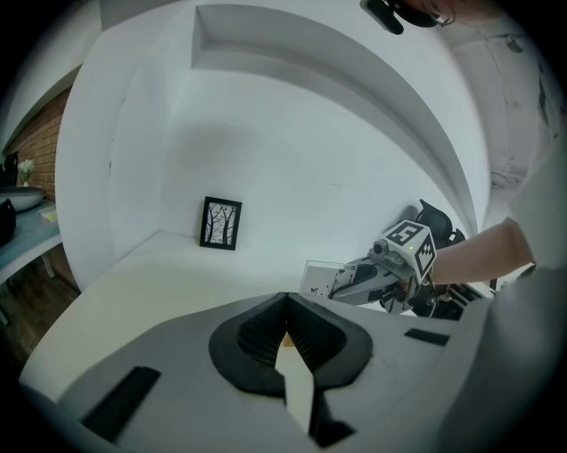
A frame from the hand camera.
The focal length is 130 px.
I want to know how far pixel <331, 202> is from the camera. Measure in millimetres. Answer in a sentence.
The range from the camera to pixel <331, 202> is 468 millimetres.
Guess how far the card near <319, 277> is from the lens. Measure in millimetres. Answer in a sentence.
The range from the camera to the card near <319, 277> is 177 millimetres.
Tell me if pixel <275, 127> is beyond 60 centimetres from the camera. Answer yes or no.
No
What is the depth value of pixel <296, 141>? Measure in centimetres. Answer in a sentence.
Along the camera's viewing axis, pixel <296, 141> is 38 centimetres out.
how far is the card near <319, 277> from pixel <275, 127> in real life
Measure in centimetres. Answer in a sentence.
Measured point to point, pixel <275, 127> and the card near <319, 277> are 42 centimetres apart.
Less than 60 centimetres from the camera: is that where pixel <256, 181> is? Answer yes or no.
Yes
